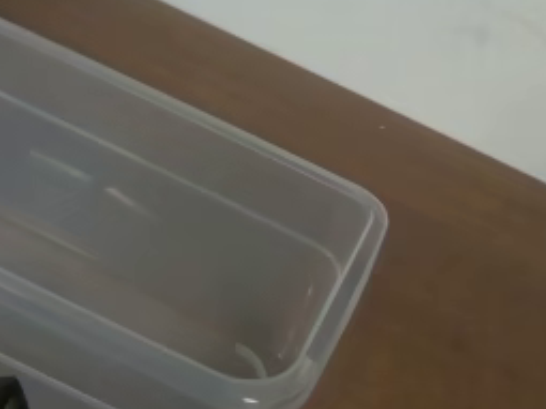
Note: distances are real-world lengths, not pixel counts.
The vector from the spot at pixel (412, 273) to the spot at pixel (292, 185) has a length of 6.6 inches.
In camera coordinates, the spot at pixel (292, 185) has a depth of 11.7 inches.
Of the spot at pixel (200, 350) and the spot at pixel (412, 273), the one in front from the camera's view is the spot at pixel (200, 350).
